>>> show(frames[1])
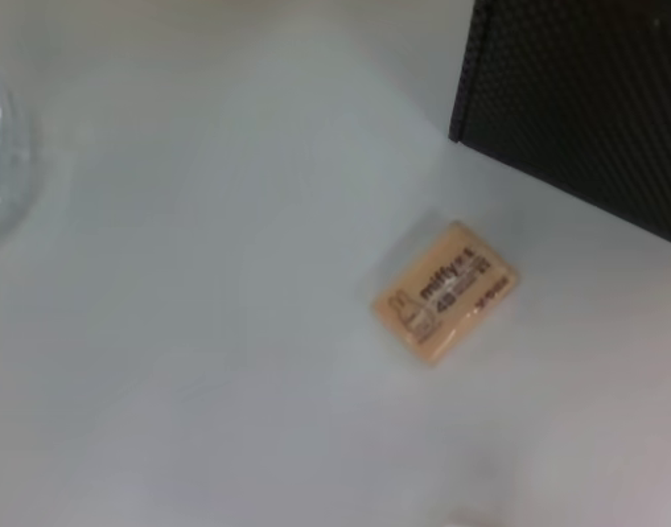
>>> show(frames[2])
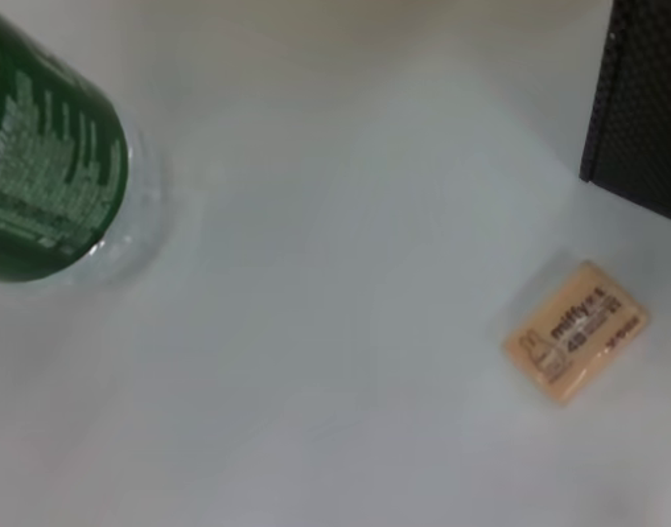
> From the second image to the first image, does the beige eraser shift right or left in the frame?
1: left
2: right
1
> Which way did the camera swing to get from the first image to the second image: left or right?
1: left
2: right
1
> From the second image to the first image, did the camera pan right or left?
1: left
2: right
2
